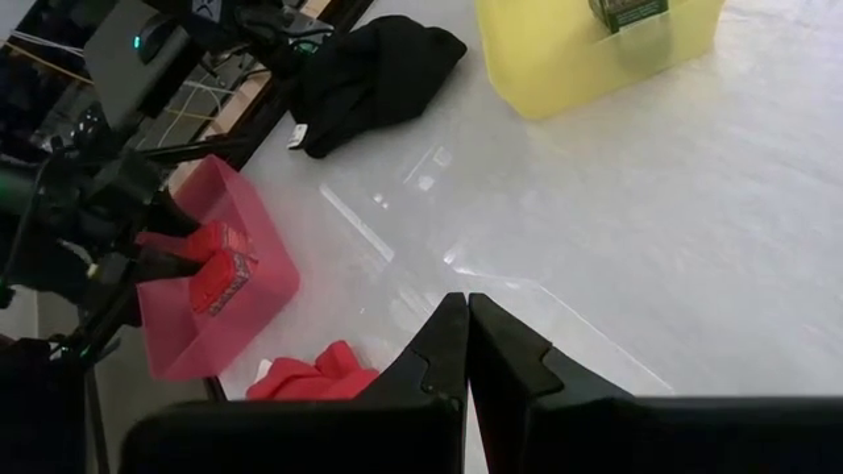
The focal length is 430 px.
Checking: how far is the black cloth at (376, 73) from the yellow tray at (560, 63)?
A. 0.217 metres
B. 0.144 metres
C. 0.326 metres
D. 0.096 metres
A.
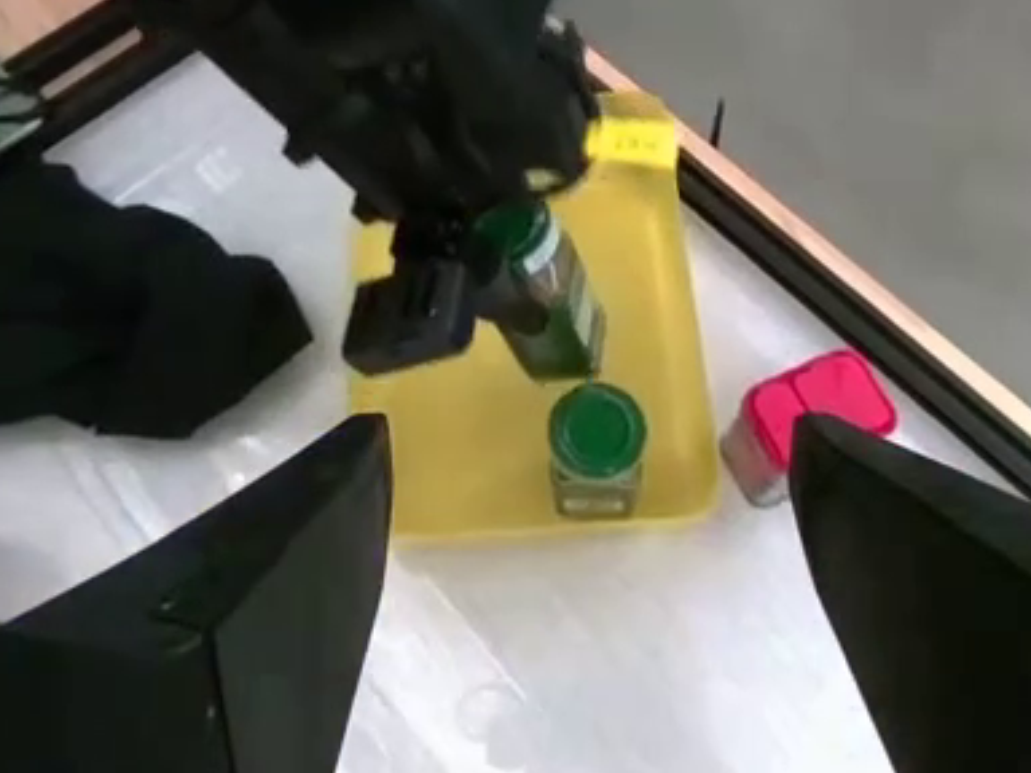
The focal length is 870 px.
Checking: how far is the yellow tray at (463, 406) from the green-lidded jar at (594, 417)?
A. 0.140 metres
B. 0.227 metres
A.
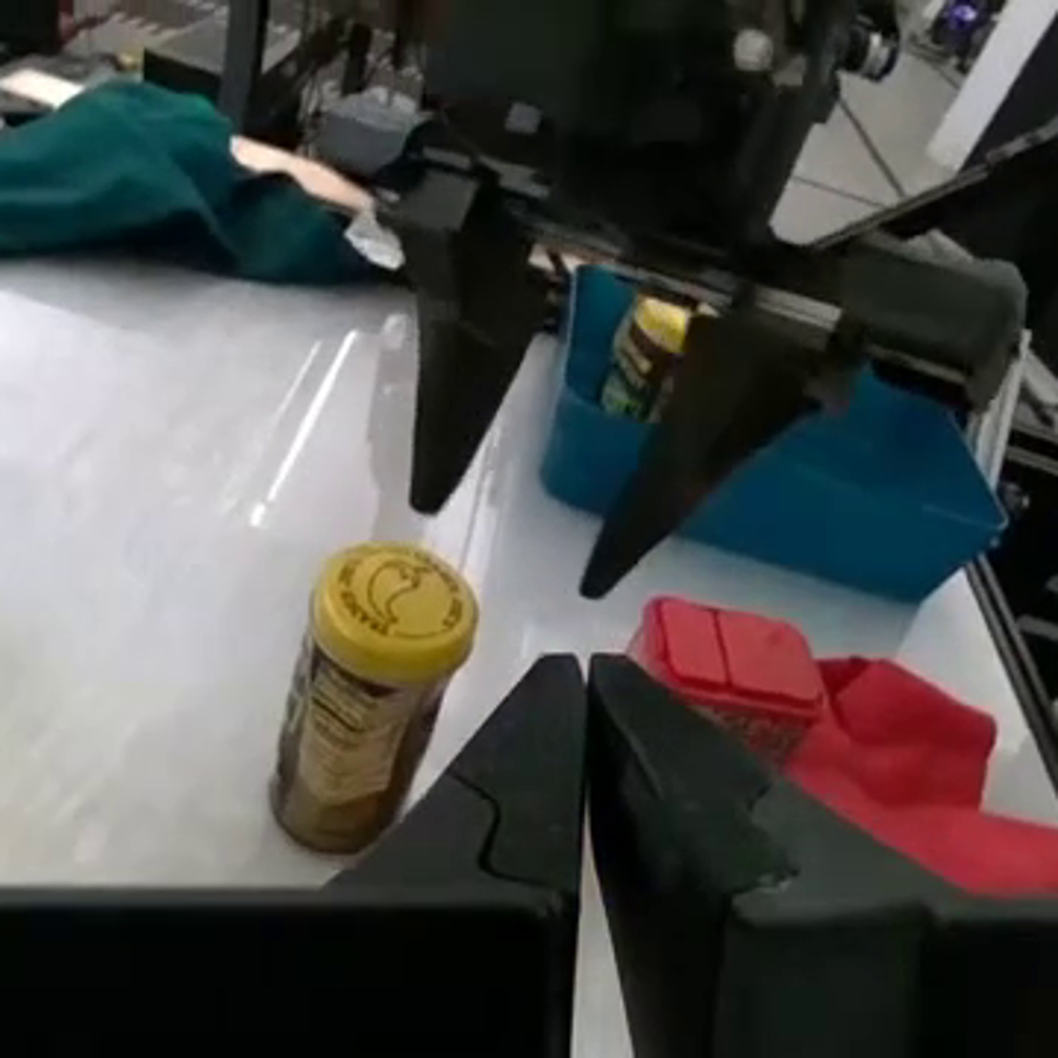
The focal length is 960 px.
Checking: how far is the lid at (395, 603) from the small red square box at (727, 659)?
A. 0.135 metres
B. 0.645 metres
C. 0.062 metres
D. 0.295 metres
A.
